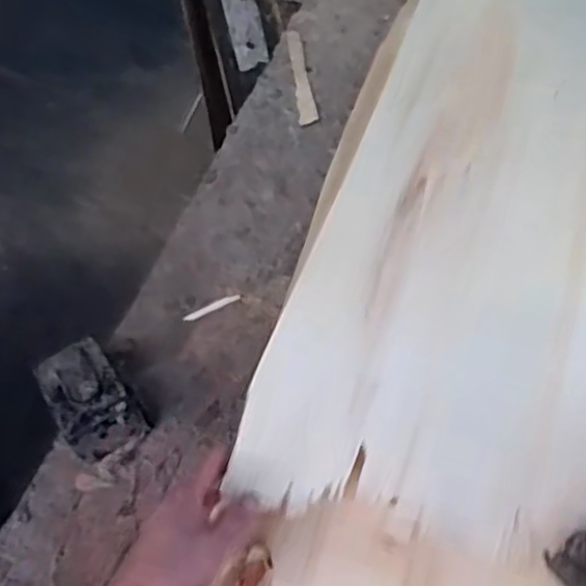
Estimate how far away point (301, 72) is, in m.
1.046
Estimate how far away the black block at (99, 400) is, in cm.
67.5
